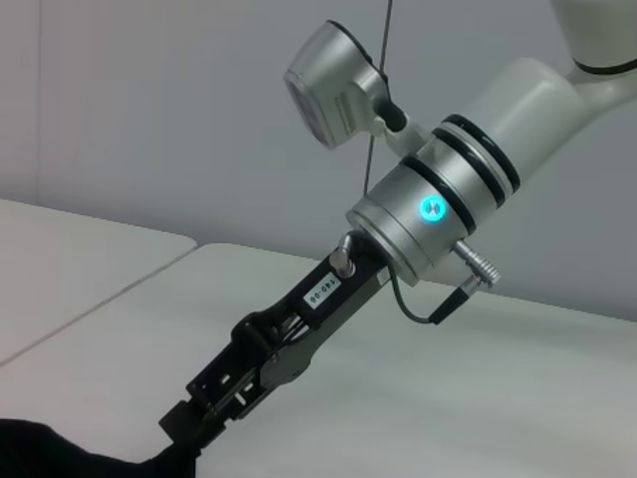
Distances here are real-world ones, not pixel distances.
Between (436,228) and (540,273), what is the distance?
42.6 cm

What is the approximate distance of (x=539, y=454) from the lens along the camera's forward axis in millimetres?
559

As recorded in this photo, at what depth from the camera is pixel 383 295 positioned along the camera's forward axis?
2.701 feet

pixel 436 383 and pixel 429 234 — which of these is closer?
pixel 429 234

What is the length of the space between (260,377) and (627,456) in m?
0.27

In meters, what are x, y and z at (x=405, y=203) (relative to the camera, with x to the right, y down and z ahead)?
(0.048, -0.020, 0.471)

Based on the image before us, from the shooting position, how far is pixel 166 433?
1.585 ft

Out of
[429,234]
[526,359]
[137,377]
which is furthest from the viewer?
[526,359]

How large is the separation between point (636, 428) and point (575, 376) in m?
0.08

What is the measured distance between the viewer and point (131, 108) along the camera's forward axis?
92.3cm

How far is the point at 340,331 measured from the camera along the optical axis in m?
0.72

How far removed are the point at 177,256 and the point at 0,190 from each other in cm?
26.1

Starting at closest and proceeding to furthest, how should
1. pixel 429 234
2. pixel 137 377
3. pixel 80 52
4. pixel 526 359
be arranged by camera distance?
pixel 429 234 < pixel 137 377 < pixel 526 359 < pixel 80 52

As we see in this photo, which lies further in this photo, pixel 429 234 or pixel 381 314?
pixel 381 314

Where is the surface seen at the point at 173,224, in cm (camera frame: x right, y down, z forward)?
(-16.0, -1.6, 94.7)

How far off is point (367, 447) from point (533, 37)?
1.503 feet

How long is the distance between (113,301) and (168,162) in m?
0.24

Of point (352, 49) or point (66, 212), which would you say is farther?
point (66, 212)

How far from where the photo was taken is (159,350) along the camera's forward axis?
25.43 inches

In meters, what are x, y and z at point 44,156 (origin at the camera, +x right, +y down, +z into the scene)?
(-0.304, -0.092, 0.958)

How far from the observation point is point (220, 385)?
0.47 meters

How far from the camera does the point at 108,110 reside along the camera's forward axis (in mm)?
929

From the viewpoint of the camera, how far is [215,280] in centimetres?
80.6
